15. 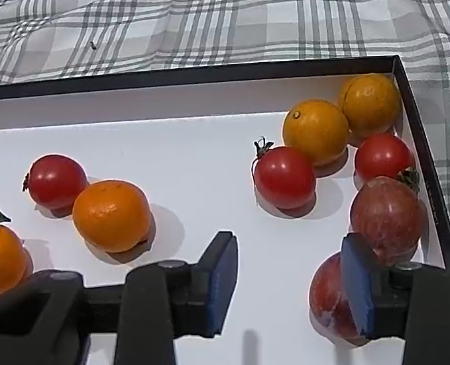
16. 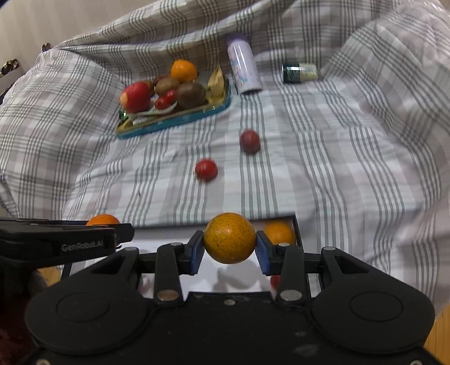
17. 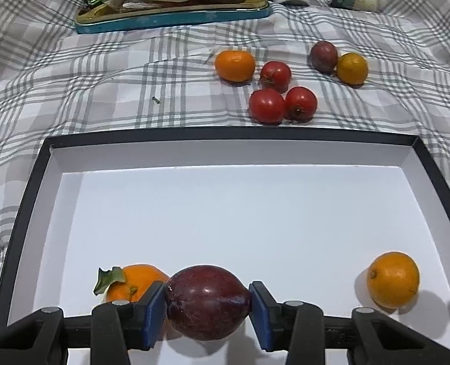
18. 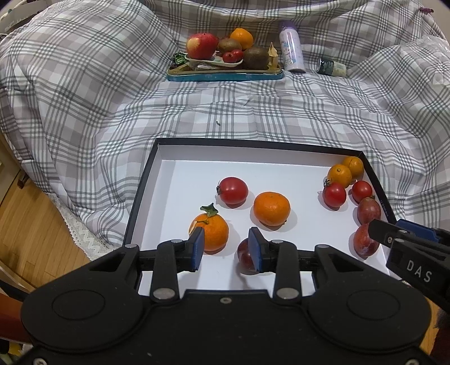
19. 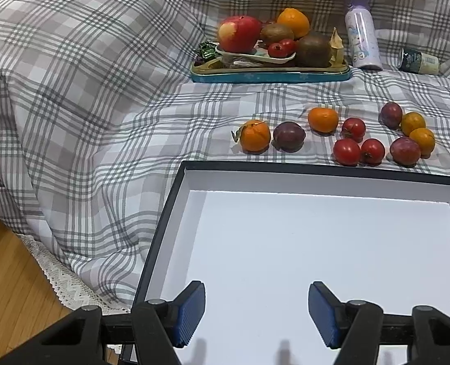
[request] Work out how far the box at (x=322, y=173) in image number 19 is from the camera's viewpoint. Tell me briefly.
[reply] 31.2 cm or so.
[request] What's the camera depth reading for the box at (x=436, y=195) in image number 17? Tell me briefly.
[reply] About 23.6 cm.
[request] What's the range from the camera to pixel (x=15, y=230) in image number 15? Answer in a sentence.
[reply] I'd estimate 30.2 cm.
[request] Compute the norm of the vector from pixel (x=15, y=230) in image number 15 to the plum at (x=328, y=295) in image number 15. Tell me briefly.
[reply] 20.4 cm or so.
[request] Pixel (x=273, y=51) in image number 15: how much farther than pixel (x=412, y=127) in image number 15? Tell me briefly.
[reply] Close to 8.6 cm.
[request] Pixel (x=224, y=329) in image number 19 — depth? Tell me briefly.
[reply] Around 23.3 cm.
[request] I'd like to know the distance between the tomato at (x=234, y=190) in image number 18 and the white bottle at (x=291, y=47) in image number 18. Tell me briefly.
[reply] Just about 51.3 cm.
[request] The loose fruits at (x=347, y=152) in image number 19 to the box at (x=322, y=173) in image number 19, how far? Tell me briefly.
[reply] Just about 6.2 cm.
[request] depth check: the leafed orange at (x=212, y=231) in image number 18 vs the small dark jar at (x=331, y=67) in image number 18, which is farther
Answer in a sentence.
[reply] It would be the small dark jar.
